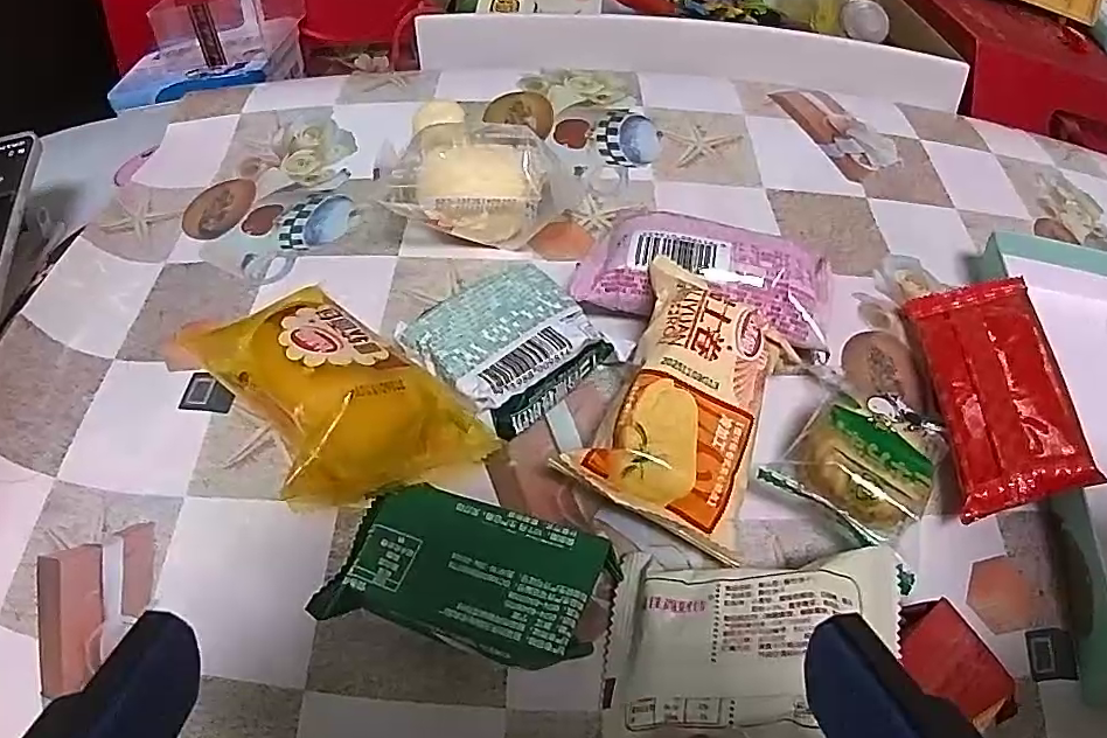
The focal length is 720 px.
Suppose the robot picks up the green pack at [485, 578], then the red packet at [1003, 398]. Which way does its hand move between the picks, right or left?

Right.

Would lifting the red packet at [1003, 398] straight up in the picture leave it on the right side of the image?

Yes.

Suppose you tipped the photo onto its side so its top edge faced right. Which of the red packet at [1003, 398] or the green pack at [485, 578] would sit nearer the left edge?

The green pack.

